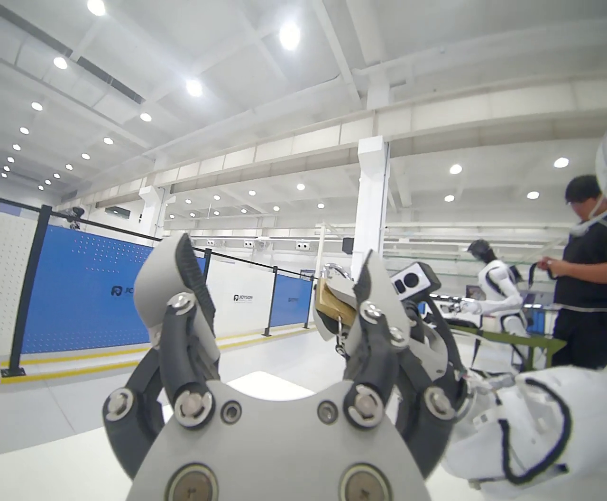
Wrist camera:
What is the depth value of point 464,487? About 14.0 inches.
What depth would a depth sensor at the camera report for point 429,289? About 10.4 inches.
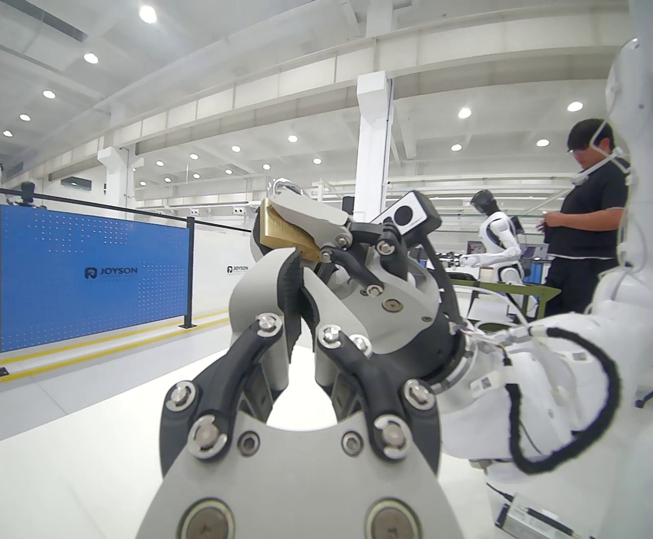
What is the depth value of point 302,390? About 18.9 inches.
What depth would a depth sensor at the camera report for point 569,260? About 50.5 inches.
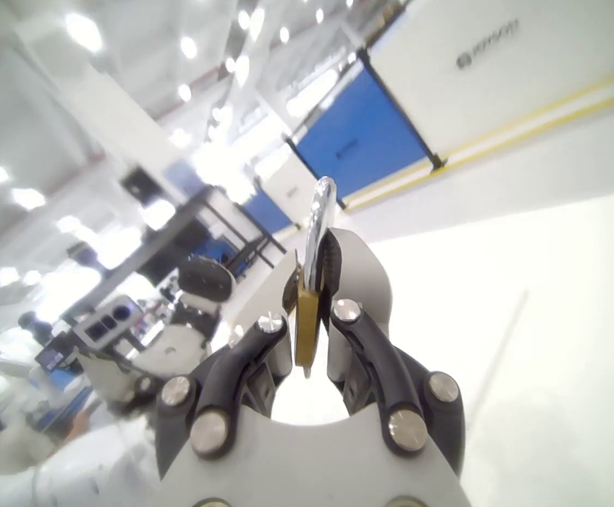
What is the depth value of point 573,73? About 52.1 inches.
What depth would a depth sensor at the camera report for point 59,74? About 88.6 inches.
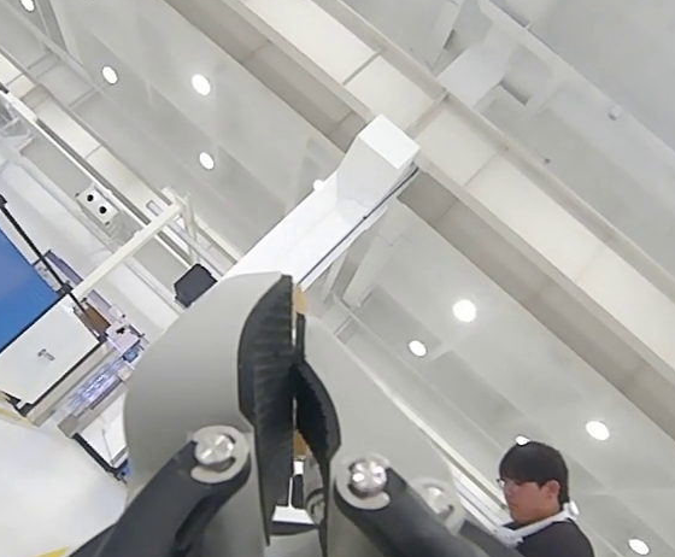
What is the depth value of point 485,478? About 272.5 inches.
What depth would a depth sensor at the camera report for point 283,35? About 221.2 inches.
